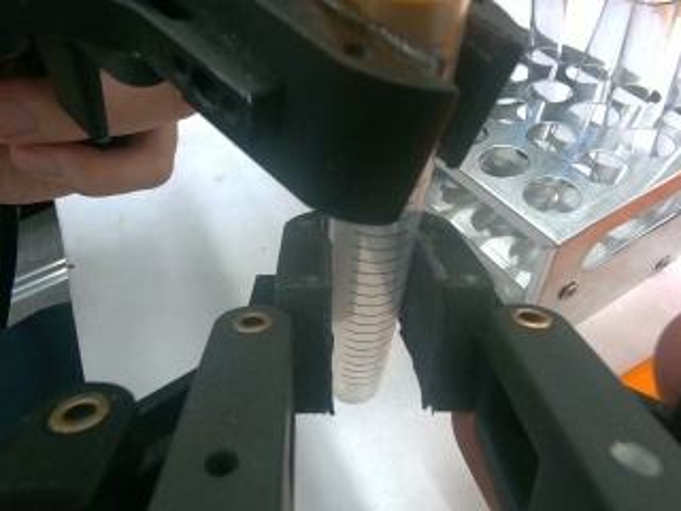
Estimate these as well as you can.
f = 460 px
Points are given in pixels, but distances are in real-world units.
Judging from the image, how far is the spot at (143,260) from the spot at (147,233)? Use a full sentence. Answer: Between the spot at (143,260) and the spot at (147,233), the distance is 2.3 centimetres.
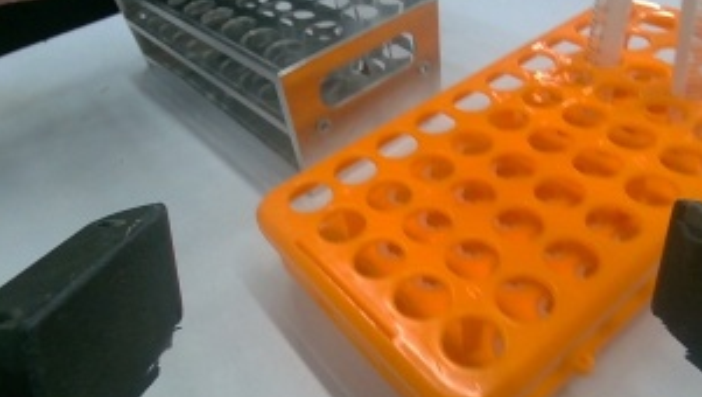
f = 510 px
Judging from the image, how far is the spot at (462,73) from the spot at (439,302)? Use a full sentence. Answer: Between the spot at (462,73) and the spot at (439,302), the distance is 22.5 centimetres.
